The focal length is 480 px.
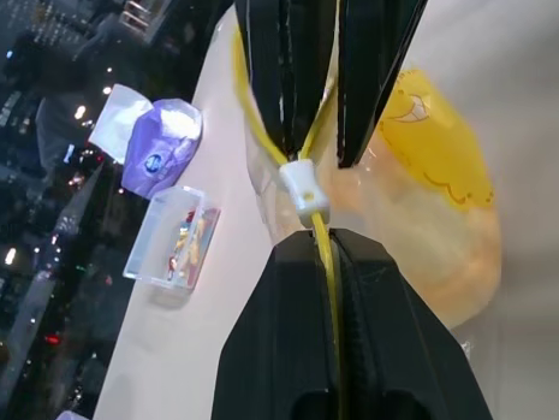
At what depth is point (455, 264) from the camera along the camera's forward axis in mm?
157

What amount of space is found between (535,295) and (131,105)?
0.552 m

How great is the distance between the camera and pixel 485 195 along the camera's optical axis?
16.9 cm

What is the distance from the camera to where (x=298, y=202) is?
0.303 feet

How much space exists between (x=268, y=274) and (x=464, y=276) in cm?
10.7

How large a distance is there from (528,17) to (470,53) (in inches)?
1.23

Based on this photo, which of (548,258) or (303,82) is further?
(548,258)

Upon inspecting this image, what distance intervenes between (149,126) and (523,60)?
18.82 inches

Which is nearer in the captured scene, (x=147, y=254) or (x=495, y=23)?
(x=495, y=23)

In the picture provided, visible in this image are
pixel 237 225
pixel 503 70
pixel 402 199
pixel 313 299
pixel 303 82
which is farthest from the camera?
pixel 237 225

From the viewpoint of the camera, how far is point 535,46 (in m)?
0.220

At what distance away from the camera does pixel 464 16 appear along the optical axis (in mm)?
267

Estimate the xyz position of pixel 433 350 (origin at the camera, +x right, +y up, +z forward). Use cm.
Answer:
(2.1, -1.9, 6.4)

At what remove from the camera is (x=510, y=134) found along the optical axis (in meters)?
0.212

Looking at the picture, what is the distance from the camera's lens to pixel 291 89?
95mm

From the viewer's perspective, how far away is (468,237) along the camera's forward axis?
161mm

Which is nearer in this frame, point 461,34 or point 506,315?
point 506,315

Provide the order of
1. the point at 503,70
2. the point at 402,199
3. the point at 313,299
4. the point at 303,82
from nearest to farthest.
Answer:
the point at 313,299 < the point at 303,82 < the point at 402,199 < the point at 503,70

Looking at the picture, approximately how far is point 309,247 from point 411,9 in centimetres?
5.1

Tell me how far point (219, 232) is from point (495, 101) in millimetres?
274

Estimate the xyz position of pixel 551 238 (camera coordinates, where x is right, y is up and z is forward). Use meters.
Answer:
(0.102, -0.011, 0.178)

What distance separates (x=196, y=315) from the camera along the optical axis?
408 millimetres

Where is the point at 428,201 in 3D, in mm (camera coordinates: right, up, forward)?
(48, 3, 153)
